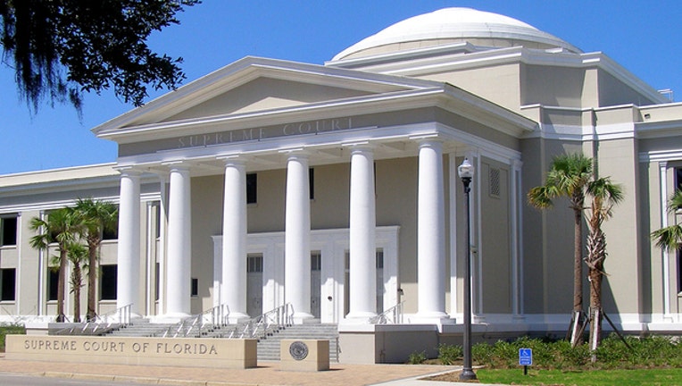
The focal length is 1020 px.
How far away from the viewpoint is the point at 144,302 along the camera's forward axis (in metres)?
46.3

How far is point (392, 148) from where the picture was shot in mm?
35250

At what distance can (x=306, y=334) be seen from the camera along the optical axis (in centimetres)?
3328

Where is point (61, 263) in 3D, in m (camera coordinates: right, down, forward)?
(-11.93, 2.99, 43.53)

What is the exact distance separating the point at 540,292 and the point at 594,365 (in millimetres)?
10683

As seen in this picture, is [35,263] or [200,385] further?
[35,263]

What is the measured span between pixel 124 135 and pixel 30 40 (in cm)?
2850

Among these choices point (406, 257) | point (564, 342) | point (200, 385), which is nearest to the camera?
point (200, 385)

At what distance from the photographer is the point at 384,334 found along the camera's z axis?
30.5m

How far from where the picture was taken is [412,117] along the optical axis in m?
33.4

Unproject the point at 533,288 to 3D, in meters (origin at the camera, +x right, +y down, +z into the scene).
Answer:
(7.17, 3.54, 38.06)

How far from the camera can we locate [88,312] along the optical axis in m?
42.1

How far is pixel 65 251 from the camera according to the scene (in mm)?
43969

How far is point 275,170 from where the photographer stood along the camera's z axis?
4000cm

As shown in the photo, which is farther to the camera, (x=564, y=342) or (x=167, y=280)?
(x=167, y=280)

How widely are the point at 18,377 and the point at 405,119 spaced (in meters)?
14.5

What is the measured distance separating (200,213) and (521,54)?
14.3 meters

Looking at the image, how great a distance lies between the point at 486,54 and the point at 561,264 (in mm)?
8685

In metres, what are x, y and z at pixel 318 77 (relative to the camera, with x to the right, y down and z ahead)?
(-0.78, -3.97, 35.09)

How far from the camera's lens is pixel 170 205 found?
1505 inches

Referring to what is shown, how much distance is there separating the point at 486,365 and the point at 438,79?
16.2 m

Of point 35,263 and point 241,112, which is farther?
point 35,263

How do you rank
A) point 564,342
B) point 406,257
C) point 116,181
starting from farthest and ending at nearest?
point 116,181 > point 406,257 > point 564,342
